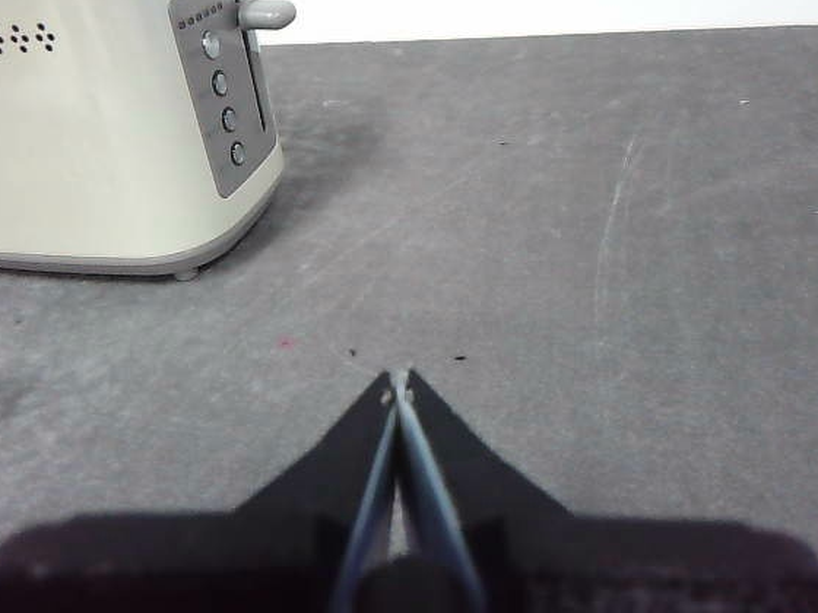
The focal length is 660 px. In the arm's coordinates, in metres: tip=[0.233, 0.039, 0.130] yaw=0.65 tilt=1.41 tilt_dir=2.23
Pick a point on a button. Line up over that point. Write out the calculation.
Button: at (212, 45)
Spot straight below the gripper: below the image
Gap right in the image ≈ -0.099 m
Gap up in the image ≈ 0.266 m
Image right, in the arm's axes = (cos(yaw), sin(yaw)) = (cos(0.65), sin(0.65)) = (0.796, 0.605)
Image up, in the arm's axes = (-sin(yaw), cos(yaw)) = (-0.605, 0.796)
Move = gap right · image right + gap up · image up = -0.099 · (0.796, 0.605) + 0.266 · (-0.605, 0.796) = (-0.240, 0.152) m
New position = tip + move = (0.233, 0.039) + (-0.240, 0.152) = (-0.007, 0.191) m
Distance to move = √((-0.240)² + 0.152²) = 0.284 m
Lined up before moving (within 0.02 m)? 0.284 ≥ 0.02, so no
